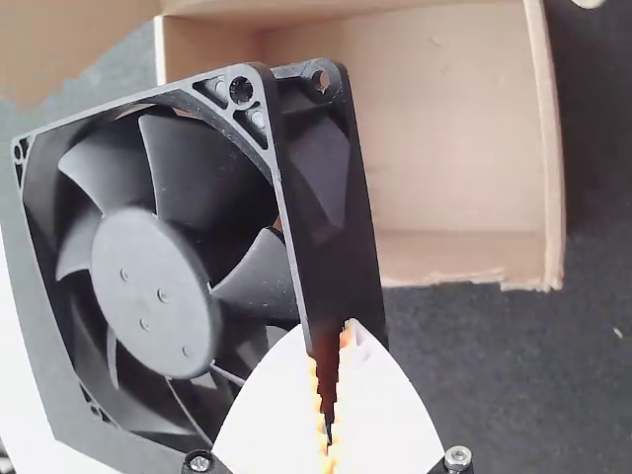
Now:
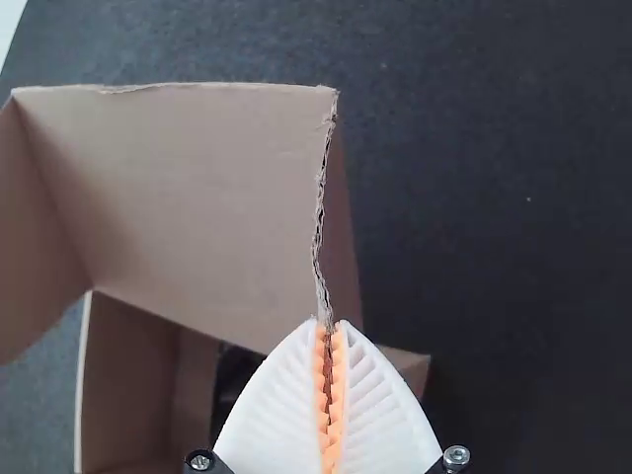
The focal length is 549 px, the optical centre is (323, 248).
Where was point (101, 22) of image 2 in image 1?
out of view
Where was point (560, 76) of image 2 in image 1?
out of view
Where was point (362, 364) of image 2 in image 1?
moved
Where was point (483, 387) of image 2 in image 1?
[603, 22]
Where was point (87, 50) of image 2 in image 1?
out of view
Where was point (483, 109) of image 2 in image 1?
out of view
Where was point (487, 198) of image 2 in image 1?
out of view
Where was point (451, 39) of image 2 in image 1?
out of view
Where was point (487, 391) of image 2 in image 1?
[608, 25]
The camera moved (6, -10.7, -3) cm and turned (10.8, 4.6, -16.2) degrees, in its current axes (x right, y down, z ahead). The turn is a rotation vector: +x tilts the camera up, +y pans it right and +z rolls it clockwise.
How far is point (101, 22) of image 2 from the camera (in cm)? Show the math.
Match in image 1: out of view, so can't triangulate
Depth ≈ 43.7 cm
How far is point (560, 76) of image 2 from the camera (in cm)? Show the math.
Match in image 1: out of view, so can't triangulate
Depth ≈ 27.3 cm
